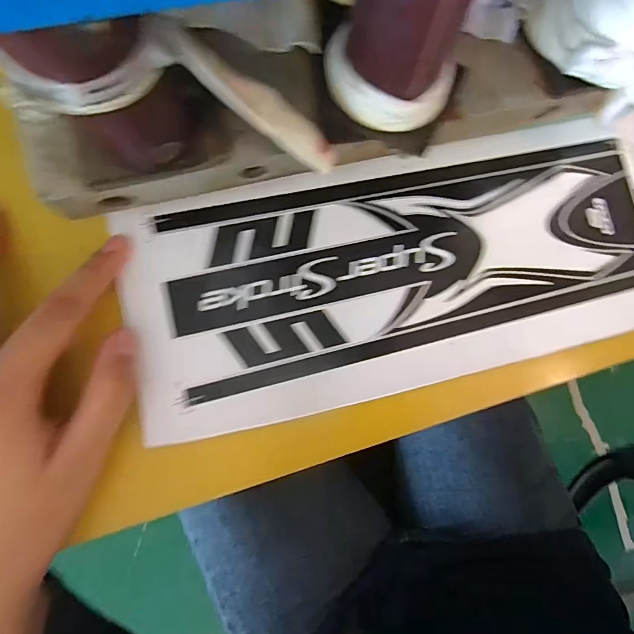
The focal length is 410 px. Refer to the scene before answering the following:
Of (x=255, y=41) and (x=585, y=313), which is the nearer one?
(x=255, y=41)

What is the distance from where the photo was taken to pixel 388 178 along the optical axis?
22.2cm

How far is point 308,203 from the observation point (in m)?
0.221

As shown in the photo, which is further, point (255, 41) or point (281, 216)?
point (281, 216)

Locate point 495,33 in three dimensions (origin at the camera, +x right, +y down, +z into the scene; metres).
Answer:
(0.085, -0.135, 0.180)

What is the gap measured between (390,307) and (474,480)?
0.281m

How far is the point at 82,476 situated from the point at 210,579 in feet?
1.044

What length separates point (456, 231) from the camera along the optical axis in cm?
21.9

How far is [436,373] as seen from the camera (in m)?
0.214

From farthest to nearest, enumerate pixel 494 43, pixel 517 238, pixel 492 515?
pixel 492 515 → pixel 517 238 → pixel 494 43

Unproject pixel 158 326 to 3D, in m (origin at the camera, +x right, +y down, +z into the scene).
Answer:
(-0.076, 0.004, 0.215)

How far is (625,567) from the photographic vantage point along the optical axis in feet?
3.207

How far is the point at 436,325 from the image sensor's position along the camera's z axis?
0.216 meters

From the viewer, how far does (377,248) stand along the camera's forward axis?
218mm

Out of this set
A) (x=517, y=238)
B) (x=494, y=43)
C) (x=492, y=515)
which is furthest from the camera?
(x=492, y=515)

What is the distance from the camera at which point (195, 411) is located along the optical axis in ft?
0.697

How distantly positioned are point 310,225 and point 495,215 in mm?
103

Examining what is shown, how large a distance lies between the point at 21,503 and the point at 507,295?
23.4 cm

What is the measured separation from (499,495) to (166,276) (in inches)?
14.70

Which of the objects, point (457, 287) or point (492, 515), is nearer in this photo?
point (457, 287)

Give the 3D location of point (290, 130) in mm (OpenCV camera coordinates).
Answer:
(-10, -73, 161)

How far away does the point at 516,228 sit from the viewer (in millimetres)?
218

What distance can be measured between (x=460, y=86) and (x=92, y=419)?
218 millimetres
